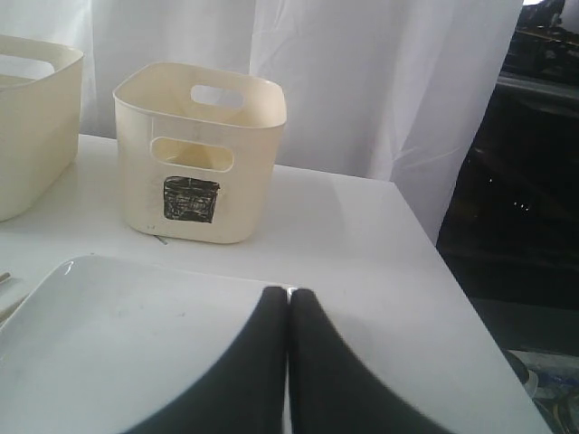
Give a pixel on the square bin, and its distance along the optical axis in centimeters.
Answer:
(199, 155), 71.0 centimeters

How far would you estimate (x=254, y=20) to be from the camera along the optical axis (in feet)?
2.297

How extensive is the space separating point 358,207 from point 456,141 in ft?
0.833

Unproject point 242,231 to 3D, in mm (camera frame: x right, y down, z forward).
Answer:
(-54, 40, 521)

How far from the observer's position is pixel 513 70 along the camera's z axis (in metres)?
1.527

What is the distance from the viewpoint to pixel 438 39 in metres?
0.723

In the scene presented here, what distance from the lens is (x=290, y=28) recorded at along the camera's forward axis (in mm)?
709

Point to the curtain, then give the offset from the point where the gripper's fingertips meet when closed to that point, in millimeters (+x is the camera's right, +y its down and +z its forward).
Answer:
[362,81], offset (128, -230, 646)

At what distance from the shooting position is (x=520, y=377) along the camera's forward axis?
1.517 ft

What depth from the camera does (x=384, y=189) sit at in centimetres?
77.8

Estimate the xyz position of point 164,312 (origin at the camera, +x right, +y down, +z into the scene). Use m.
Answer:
(-0.114, 0.106, 0.413)

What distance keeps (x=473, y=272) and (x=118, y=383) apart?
59.10 inches

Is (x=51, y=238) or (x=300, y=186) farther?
(x=300, y=186)

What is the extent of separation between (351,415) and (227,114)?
0.650m

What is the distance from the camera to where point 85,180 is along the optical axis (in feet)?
2.006

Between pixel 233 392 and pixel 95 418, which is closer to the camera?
pixel 233 392

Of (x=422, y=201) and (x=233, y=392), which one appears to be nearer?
(x=233, y=392)

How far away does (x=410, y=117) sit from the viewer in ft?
2.570

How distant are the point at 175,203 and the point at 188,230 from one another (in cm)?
3.9
